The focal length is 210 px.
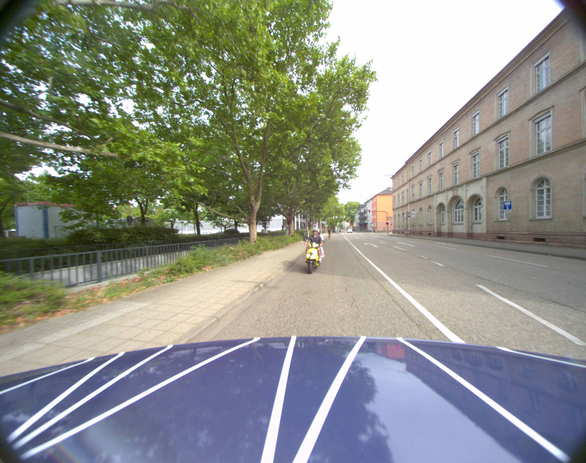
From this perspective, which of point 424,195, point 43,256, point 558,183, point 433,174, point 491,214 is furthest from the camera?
point 424,195

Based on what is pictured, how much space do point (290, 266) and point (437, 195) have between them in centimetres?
2740

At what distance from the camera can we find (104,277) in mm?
9815

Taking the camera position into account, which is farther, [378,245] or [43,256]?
[378,245]

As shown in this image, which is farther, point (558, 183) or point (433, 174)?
point (433, 174)

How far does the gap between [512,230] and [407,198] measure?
25679 millimetres

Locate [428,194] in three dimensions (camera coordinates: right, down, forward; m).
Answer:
(19.80, -5.77, 30.36)

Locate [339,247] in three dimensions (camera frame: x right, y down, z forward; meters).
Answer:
(4.15, 1.24, 18.71)

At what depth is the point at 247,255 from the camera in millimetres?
10877

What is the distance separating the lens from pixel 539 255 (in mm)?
11000

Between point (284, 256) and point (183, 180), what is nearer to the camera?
point (183, 180)

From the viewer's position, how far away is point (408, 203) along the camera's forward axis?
37908 mm

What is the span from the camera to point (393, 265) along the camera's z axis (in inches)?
354

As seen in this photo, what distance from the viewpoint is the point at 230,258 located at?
30.6ft

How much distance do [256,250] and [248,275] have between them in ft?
18.2

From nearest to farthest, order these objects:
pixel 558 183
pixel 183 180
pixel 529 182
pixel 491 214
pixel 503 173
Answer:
pixel 183 180 → pixel 558 183 → pixel 529 182 → pixel 503 173 → pixel 491 214

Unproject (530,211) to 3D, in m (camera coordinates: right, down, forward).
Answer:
(16.53, -1.56, 14.41)

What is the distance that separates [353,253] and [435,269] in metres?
6.60

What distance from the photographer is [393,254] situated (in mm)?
12409

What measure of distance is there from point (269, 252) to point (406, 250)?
9.45 metres

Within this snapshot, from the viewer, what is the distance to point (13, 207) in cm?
1071

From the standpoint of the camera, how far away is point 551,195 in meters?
12.9

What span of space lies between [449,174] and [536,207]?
11692 mm
